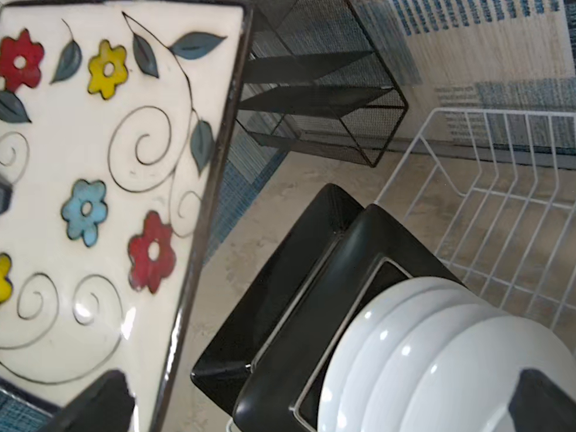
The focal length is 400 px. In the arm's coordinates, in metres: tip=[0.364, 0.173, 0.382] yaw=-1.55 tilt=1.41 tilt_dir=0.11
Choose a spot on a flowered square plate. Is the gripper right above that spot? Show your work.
Flowered square plate: pixel (52, 298)
Spot straight below the gripper: below the picture
Offset right in the picture ~ -0.175 m
Offset up in the picture ~ 0.095 m
Picture right, in the arm's axes = (cos(yaw), sin(yaw)) = (cos(-1.55), sin(-1.55)) = (0.021, -1.000)
Picture up, in the arm's axes = (-sin(yaw), cos(yaw)) = (1.000, 0.021)
Move = offset right * picture right + offset up * picture up = -0.175 * (0.021, -1.000) + 0.095 * (1.000, 0.021) = (0.091, 0.177) m
New position = tip + move = (0.364, 0.173) + (0.091, 0.177) = (0.455, 0.350) m
Distance to move = sqrt(0.091**2 + 0.177**2) = 0.199 m
Lined up (within 0.02 m)? 0.199 >= 0.02, so no
